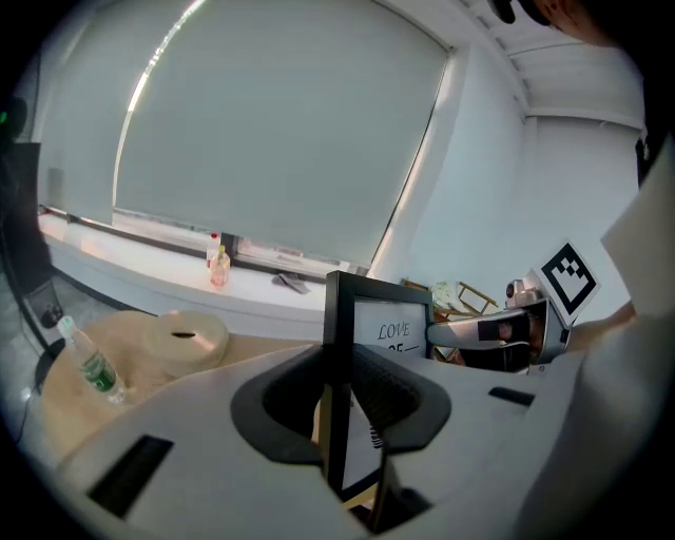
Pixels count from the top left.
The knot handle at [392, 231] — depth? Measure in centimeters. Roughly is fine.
no knot handle in this image
